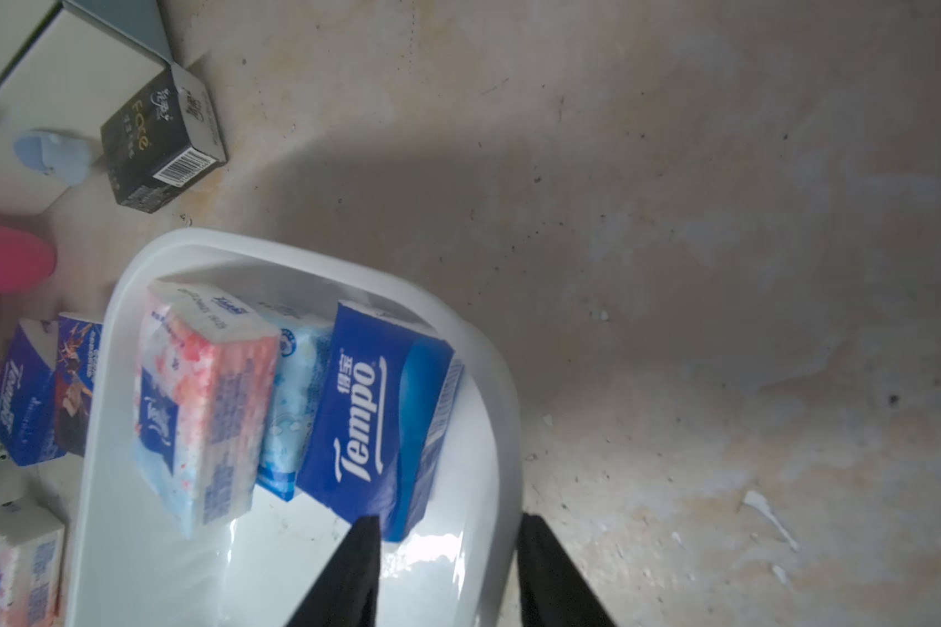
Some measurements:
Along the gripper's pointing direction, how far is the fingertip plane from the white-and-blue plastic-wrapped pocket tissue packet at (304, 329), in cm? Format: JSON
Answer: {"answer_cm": 4.6}
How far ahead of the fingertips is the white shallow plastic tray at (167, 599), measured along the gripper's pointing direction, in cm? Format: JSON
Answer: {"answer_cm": 3.9}
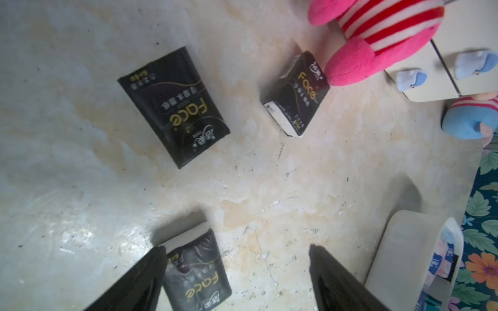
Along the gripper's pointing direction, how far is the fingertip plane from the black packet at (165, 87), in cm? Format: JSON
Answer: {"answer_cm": 5.4}
